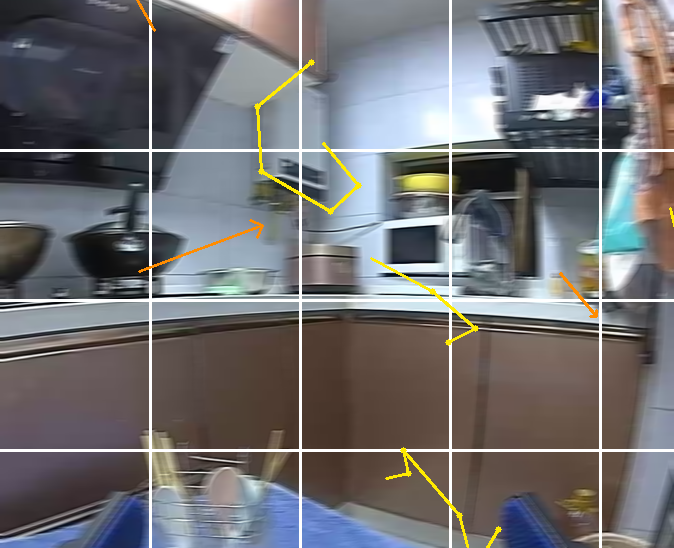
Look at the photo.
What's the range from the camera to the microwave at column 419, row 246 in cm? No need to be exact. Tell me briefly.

About 179 cm.

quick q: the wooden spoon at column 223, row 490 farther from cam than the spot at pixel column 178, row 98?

No

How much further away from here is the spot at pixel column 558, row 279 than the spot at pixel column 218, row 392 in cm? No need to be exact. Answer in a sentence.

The spot at pixel column 558, row 279 sits 53 cm further back.

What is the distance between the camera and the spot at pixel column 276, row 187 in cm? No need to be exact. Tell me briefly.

Estimated at 180 cm.

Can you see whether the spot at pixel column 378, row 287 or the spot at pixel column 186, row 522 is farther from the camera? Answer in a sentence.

The spot at pixel column 378, row 287 is the farther one.

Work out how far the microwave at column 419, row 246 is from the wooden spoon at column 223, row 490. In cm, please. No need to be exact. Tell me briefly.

About 151 cm.

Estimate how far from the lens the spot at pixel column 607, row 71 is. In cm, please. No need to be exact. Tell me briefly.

99 cm.

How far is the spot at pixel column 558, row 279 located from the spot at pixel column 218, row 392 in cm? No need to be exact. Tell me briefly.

Just about 124 cm.

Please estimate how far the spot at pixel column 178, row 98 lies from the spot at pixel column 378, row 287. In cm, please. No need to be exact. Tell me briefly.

Close to 117 cm.

